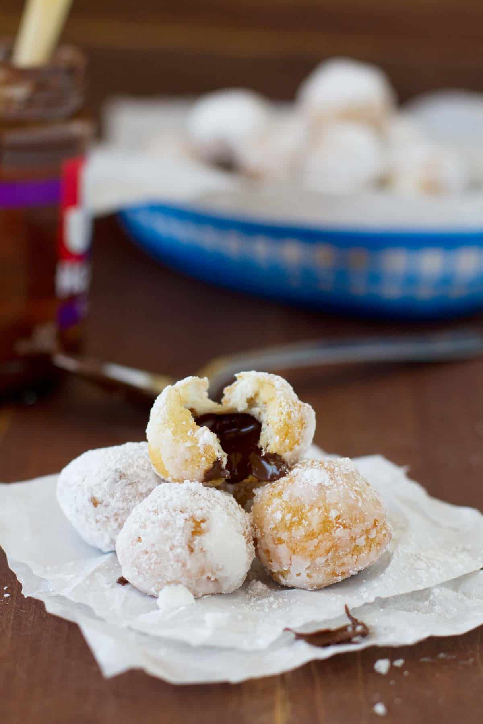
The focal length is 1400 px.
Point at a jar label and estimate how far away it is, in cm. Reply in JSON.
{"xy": [72, 247], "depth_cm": 51.0}
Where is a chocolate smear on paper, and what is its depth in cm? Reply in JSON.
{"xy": [335, 633], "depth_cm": 32.9}
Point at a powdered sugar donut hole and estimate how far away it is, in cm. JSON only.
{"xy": [318, 525], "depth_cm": 34.1}
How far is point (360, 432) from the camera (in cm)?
49.0
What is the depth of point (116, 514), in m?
0.35
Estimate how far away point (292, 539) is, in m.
0.34
